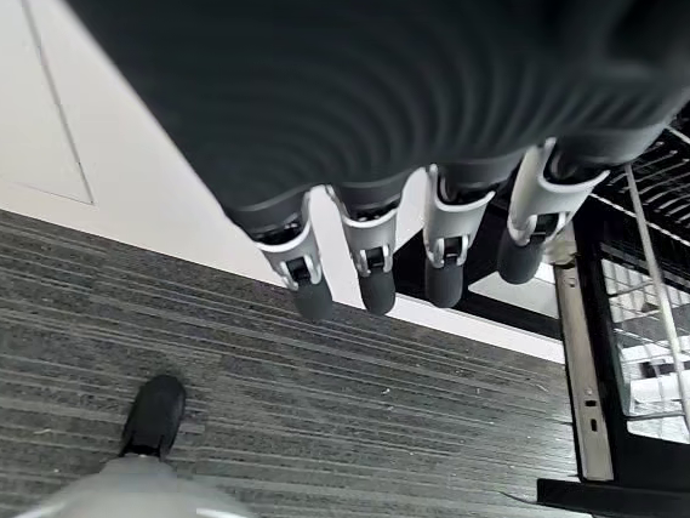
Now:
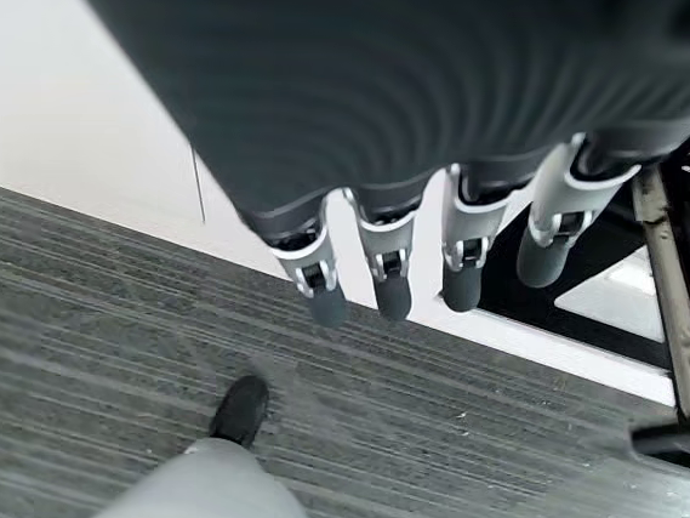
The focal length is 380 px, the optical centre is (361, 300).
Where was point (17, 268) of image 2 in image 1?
out of view
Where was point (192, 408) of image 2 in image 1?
[101, 417]
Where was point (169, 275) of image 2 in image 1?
[54, 266]
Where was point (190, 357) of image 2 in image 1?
[93, 361]
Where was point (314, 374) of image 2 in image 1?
[239, 366]
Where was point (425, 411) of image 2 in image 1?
[353, 392]
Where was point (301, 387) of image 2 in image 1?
[226, 381]
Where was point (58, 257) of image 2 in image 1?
out of view
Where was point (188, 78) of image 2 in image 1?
on the gripper
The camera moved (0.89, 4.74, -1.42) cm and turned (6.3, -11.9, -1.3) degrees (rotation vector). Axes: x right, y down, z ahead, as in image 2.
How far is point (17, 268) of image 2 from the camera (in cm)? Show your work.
Same point in image 1: out of view, so can't triangulate
Depth ≈ 53.4 cm
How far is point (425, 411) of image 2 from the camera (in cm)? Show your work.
Same point in image 1: (353, 392)
Lens distortion: small
Without the rotation = (353, 392) rotated by (-6.3, 11.9, 1.3) degrees = (431, 440)
Shift in y = 440 - 411 = 29 px
Pixels from centre = 440 - 300 = 140 px
Depth = (focal length * move down - pixels from centre * move ahead) / shift = (380 * 4.74 - 140 * (-1.42)) / 29 = (1801.2 - (-198.8)) / 29 = 2000 / 29 = 69.0 cm
